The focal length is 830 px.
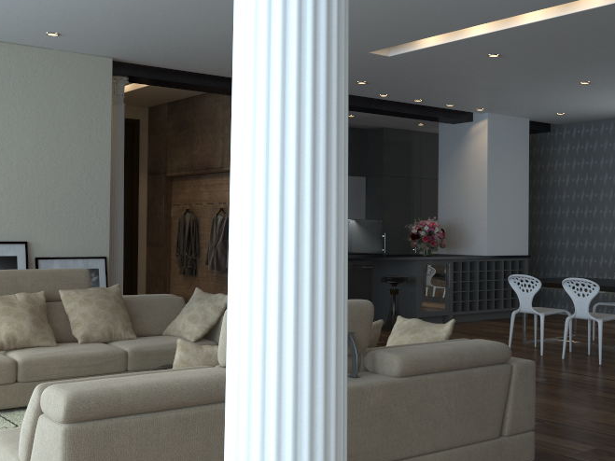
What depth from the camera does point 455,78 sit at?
30.2ft

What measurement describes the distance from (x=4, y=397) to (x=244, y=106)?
5097 mm

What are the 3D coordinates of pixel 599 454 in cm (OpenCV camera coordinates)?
(168, 129, 472)

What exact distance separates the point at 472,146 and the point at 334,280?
11.2 m

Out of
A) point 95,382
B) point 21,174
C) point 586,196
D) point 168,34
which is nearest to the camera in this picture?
point 95,382

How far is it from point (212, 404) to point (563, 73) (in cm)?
677

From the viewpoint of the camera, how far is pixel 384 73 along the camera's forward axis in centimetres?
898

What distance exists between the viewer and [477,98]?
10548 mm

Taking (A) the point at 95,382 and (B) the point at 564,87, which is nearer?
(A) the point at 95,382

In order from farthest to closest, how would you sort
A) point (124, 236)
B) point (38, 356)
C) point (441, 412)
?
point (124, 236) > point (38, 356) > point (441, 412)

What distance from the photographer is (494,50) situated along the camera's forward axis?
306 inches

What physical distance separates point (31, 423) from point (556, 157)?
441 inches

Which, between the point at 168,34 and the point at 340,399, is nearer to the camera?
the point at 340,399

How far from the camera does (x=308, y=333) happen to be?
1.12 m

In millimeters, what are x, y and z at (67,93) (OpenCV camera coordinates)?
(-2336, -1335, 8170)

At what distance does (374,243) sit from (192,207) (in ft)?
12.6

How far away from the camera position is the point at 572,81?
9252mm

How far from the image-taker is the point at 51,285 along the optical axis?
6.58 m

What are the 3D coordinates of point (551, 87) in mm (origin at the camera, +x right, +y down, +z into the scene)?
(2877, -1692, 9633)

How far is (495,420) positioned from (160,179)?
806 centimetres

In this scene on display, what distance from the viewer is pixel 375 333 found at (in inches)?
165

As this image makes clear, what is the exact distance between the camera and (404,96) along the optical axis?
34.5 feet

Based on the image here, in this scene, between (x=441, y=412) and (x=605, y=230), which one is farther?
(x=605, y=230)
